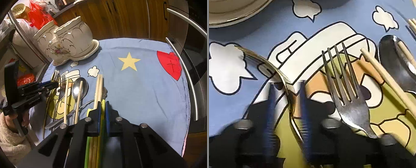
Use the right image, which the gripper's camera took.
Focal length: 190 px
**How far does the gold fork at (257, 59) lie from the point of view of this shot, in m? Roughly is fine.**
Around 0.14 metres

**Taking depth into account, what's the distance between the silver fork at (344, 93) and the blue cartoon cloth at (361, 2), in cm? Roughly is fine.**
Around 10 centimetres

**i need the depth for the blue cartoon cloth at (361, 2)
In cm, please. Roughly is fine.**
Around 18 centimetres

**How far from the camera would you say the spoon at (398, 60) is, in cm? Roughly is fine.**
Around 15 centimetres

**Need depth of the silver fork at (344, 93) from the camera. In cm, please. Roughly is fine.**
Around 14 centimetres

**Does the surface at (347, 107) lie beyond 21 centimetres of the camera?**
No

